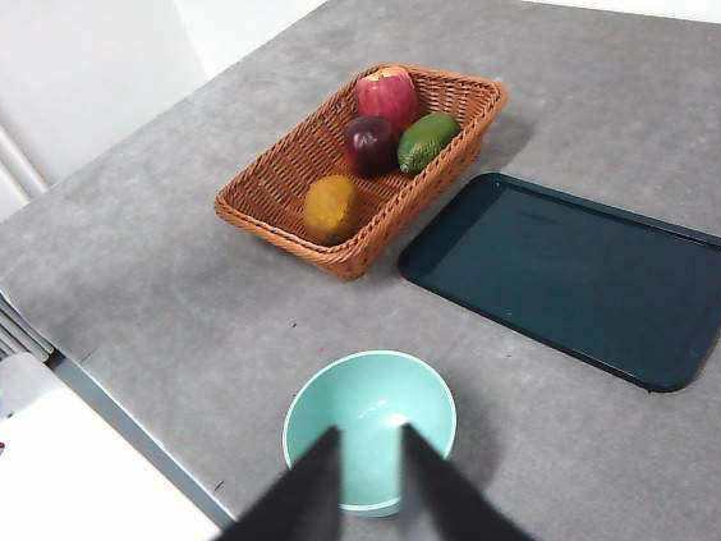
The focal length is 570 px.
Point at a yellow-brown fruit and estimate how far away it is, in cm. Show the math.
Location: (333, 205)
Opposite edges: (303, 210), (358, 210)
Apparent size = 358 - 303 = 55 px
True size ≈ 5.4 cm
Depth = focal length * true size / apparent size = 570 * 5.4 / 55 = 56.0 cm
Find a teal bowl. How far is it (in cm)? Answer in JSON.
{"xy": [371, 384], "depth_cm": 43.9}
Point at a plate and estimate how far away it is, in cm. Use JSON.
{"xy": [582, 275], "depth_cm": 49.6}
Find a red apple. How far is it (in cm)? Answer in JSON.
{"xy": [386, 92], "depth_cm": 62.2}
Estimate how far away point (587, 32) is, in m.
0.754
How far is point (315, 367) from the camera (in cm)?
50.1
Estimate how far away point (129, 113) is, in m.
1.435
